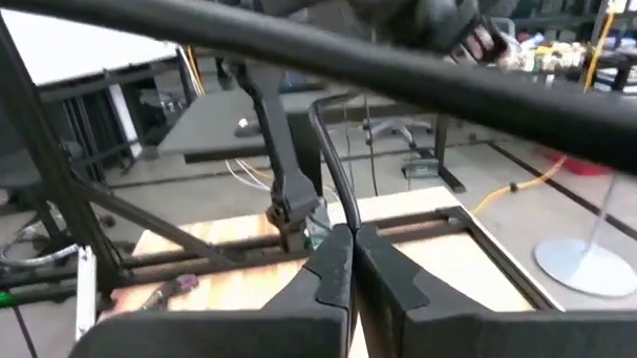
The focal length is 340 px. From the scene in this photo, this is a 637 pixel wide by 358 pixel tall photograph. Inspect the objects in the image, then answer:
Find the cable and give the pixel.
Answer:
(348, 203)

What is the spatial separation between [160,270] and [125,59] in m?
2.404

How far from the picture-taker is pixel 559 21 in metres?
3.208

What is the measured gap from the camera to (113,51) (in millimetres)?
2432

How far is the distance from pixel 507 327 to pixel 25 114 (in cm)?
64.2

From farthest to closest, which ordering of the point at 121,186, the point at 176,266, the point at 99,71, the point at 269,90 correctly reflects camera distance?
the point at 121,186 > the point at 99,71 > the point at 176,266 > the point at 269,90

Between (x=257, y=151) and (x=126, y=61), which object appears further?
(x=126, y=61)

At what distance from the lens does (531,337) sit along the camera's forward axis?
0.116ft

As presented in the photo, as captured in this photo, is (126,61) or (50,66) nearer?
(50,66)

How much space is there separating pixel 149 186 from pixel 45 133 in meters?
2.376

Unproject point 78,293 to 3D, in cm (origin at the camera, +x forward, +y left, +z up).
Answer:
(57.8, 41.1, -19.6)

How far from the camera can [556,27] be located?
10.646 ft

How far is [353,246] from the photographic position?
0.296 ft

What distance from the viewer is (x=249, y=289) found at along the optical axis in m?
0.624

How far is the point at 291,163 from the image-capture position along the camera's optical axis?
62.4cm

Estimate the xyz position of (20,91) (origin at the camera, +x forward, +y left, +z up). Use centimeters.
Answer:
(47.6, 41.9, 12.2)

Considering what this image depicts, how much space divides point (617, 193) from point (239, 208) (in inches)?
96.31

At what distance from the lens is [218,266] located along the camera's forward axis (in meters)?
0.664
